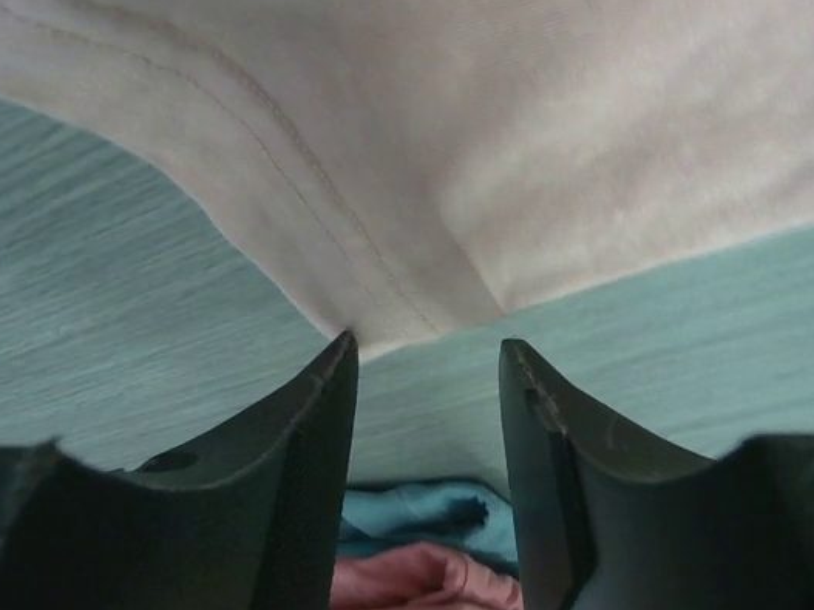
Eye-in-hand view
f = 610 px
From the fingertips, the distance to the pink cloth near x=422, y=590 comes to 11.7 cm.
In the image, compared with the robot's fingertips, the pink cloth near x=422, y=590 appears lower.
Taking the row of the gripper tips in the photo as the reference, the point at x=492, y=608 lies below it.
